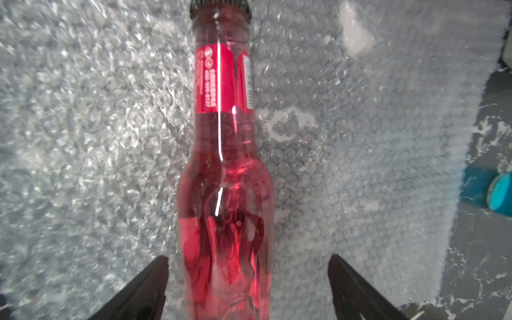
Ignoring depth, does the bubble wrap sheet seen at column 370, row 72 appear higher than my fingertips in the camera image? Yes.
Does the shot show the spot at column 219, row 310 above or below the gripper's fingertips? Below.
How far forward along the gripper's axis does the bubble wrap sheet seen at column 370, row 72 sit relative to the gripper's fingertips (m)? Around 0.099 metres.
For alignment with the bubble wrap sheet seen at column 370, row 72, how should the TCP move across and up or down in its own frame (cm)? 9.8 centimetres to the right, then 8.4 centimetres up.
